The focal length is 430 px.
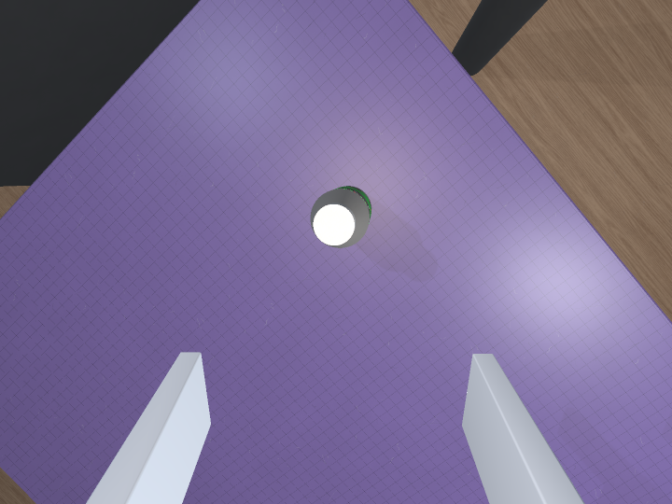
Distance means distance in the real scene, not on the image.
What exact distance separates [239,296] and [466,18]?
39.33 inches

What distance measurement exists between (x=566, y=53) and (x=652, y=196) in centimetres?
43.6

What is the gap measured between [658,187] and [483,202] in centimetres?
98.8

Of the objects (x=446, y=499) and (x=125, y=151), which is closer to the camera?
(x=125, y=151)

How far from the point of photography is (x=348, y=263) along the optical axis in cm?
45.5

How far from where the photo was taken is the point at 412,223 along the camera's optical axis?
440 mm

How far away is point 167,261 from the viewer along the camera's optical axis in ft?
1.560

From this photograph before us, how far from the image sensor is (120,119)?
45.2 centimetres

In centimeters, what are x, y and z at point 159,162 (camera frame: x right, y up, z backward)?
(-18.8, 9.4, -45.6)

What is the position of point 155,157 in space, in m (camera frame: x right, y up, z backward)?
(-0.191, 0.100, -0.456)

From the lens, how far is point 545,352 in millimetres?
450

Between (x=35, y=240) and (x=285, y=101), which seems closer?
(x=285, y=101)

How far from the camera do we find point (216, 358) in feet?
1.609

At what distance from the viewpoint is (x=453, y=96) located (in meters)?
0.415

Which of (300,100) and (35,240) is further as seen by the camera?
(35,240)

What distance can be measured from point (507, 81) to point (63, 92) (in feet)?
3.324

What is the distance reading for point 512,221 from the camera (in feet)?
1.409
